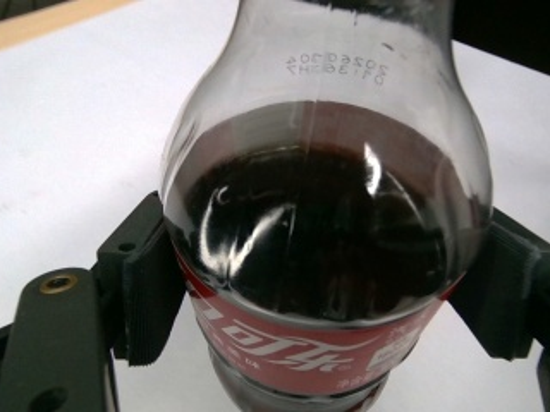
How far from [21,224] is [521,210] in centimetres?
33.7

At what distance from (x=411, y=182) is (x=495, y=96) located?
35.8cm

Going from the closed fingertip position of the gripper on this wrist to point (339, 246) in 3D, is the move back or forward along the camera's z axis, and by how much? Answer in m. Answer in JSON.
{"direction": "back", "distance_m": 0.048}

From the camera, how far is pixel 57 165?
10.30 inches

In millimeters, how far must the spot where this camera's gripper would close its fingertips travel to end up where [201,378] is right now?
115

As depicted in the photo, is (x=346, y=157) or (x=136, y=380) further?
(x=136, y=380)

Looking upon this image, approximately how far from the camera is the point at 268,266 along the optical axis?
0.217ft

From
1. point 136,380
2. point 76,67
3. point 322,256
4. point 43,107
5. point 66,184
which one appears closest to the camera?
point 322,256

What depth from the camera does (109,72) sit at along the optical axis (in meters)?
0.332

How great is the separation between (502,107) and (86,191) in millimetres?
362

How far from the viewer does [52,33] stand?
0.366m

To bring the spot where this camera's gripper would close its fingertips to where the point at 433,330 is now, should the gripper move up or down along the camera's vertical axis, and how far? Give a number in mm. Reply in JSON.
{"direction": "down", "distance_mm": 62}

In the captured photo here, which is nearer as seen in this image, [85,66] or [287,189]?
[287,189]

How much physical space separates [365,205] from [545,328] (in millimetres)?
42

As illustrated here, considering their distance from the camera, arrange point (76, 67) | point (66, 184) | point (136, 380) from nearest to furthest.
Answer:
1. point (136, 380)
2. point (66, 184)
3. point (76, 67)

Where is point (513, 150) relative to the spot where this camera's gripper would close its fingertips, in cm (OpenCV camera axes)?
(18.8, -5.5, 19.4)

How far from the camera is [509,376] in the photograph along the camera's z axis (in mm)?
194

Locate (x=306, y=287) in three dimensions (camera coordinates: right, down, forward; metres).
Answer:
(0.006, 0.014, 0.065)

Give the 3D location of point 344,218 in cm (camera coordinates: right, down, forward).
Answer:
(1.2, 0.2, 6.6)

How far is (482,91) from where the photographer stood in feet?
1.178

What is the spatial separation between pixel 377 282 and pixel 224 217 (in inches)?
1.18

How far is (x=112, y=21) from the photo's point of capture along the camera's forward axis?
15.29 inches

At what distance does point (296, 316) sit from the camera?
65mm

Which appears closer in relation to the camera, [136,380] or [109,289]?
[109,289]

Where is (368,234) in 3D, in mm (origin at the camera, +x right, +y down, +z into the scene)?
(17, 5, 65)

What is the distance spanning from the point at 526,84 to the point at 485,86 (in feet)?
0.155

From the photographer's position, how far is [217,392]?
180mm
